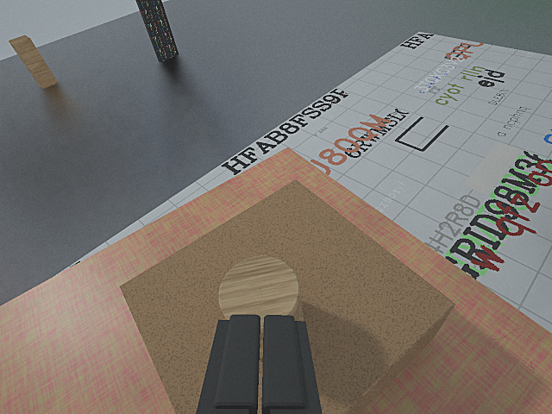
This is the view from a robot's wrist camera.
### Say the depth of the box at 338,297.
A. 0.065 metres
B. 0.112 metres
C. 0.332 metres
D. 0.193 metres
D.

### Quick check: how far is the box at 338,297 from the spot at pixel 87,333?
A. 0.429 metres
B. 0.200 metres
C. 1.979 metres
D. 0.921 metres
B.

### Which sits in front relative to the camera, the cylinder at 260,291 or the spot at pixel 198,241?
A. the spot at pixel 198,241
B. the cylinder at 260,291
B.

